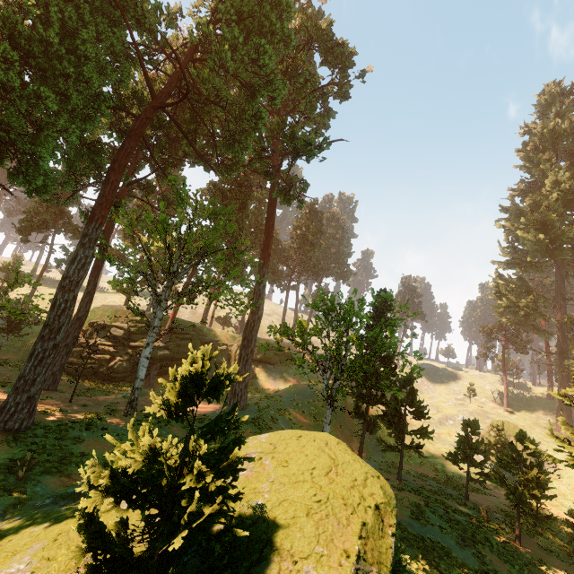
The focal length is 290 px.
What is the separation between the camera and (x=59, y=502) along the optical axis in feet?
25.9

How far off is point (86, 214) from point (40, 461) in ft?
55.8

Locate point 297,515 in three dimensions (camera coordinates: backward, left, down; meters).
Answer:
(-5.40, -0.19, 4.30)

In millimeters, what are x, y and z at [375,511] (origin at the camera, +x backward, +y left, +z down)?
(-5766, -1775, 4513)

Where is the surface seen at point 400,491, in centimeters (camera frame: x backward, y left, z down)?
(-1988, -786, 1413)

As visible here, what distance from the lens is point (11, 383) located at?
20.0m

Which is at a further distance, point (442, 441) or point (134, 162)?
point (442, 441)

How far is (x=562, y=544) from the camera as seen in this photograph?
19.2 meters

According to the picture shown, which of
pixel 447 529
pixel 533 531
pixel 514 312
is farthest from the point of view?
pixel 514 312

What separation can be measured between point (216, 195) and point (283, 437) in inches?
1184

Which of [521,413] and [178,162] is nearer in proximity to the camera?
[178,162]

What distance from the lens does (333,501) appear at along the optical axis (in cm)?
575

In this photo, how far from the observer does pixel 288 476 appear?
653 cm

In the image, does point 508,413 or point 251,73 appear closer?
point 251,73

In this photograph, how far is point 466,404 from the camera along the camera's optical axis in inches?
1890

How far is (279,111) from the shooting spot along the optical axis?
102 ft

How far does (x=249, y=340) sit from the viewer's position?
2742cm

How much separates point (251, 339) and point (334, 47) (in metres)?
28.0

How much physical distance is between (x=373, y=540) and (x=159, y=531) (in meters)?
3.70

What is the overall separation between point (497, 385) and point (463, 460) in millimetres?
60050

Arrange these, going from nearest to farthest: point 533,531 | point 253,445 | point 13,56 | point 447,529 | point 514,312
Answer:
1. point 253,445
2. point 13,56
3. point 447,529
4. point 533,531
5. point 514,312

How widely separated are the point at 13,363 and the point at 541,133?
85.7 meters

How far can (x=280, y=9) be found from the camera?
21297 mm
